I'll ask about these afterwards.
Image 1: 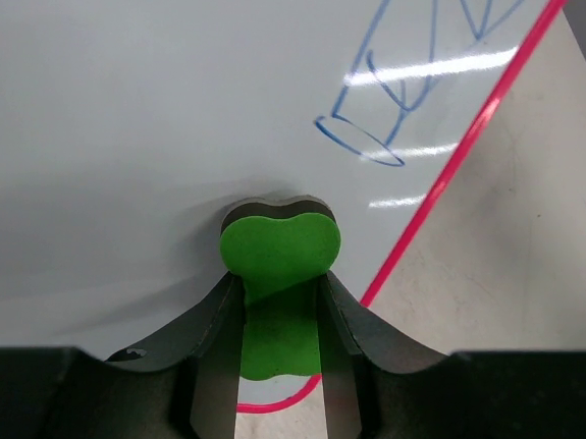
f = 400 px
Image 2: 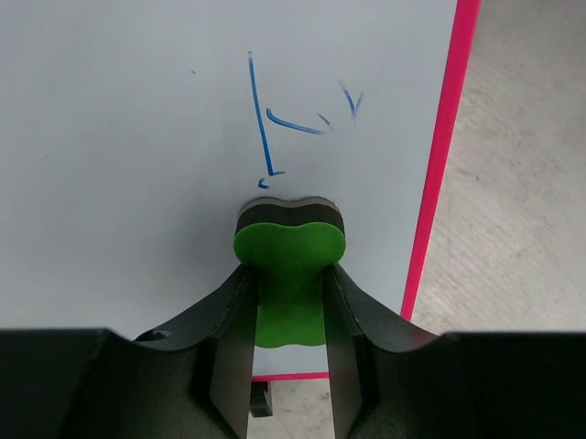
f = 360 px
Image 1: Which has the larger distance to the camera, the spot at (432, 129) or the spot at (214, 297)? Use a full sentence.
Of the spot at (432, 129) and the spot at (214, 297), the camera is farther from the spot at (432, 129).
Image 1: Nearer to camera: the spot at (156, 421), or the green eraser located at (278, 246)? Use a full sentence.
Of the spot at (156, 421) and the green eraser located at (278, 246), the one in front from the camera's view is the spot at (156, 421).
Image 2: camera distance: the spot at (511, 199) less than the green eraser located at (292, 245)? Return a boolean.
False
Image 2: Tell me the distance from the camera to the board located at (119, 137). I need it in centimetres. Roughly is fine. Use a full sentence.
The image puts the board located at (119, 137) at a depth of 12 cm.
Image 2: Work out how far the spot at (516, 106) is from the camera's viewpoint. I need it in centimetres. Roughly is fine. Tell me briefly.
The spot at (516, 106) sits 23 cm from the camera.
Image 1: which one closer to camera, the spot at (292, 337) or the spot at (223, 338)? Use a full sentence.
Of the spot at (292, 337) and the spot at (223, 338), the shallower in depth is the spot at (223, 338).
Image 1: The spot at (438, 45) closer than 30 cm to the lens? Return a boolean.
True
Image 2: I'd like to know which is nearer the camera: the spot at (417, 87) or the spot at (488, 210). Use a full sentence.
Of the two, the spot at (417, 87) and the spot at (488, 210), the one nearest the camera is the spot at (417, 87).
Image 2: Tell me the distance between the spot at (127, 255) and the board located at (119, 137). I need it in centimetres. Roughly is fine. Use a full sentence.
The straight-line distance between the spot at (127, 255) and the board located at (119, 137) is 6 cm.
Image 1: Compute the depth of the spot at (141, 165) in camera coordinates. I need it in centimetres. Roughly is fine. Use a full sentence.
The distance between the lens and the spot at (141, 165) is 13 cm.
